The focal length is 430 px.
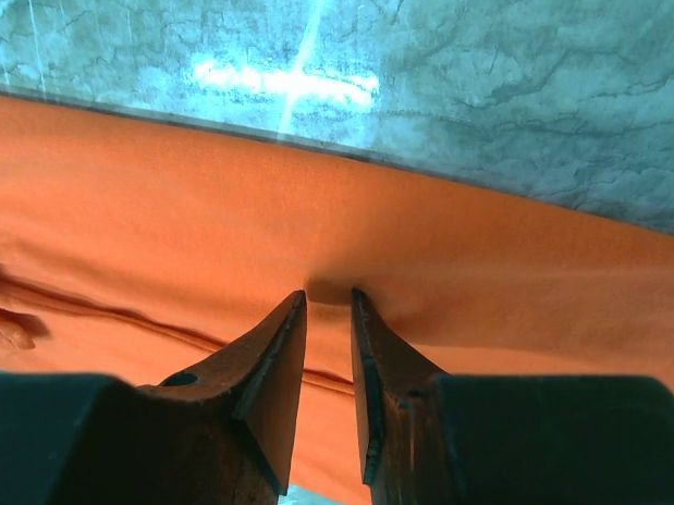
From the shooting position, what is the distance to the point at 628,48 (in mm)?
82

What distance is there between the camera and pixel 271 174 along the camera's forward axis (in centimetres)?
12.8

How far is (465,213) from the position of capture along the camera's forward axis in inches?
4.56

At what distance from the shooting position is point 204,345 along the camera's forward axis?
0.200m

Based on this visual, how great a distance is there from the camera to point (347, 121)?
0.111 meters

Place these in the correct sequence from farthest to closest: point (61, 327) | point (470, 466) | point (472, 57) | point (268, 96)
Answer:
1. point (61, 327)
2. point (268, 96)
3. point (472, 57)
4. point (470, 466)

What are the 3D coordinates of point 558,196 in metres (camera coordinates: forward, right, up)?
(0.105, 0.055, 0.014)

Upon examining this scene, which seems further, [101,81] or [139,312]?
[139,312]

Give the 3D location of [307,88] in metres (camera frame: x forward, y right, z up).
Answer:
(0.109, -0.007, 0.042)

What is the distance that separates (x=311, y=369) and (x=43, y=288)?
14.8 cm

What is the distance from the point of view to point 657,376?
130 mm

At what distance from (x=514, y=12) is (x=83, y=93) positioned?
0.413ft

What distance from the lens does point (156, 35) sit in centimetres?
11.3

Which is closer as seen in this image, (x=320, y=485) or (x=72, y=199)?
(x=72, y=199)

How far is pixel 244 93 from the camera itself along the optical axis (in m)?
0.116

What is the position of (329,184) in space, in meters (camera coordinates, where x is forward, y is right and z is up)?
(0.124, -0.002, 0.020)

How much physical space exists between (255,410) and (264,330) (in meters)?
0.032

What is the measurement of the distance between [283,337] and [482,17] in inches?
3.34

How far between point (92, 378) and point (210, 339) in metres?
0.170

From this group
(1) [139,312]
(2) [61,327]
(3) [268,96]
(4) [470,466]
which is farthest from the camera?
(2) [61,327]

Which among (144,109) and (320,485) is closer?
(144,109)

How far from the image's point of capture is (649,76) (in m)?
0.083

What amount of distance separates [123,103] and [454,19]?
10.0cm
